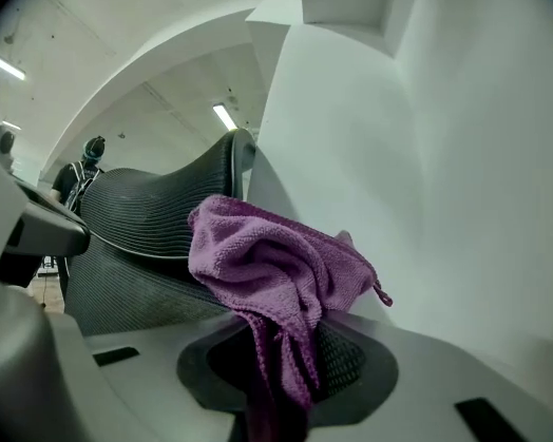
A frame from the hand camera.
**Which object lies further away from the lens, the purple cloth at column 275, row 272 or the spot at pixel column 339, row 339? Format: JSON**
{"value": "purple cloth at column 275, row 272"}

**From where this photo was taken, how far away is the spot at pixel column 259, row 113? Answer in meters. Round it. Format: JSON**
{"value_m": 2.67}

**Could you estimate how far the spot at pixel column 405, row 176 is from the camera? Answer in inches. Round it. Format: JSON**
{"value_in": 5}

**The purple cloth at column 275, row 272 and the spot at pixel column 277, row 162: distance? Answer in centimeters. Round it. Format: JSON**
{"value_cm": 12}

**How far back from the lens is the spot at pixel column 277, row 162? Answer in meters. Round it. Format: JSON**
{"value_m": 0.17}

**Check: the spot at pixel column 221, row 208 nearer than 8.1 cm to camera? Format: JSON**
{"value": false}

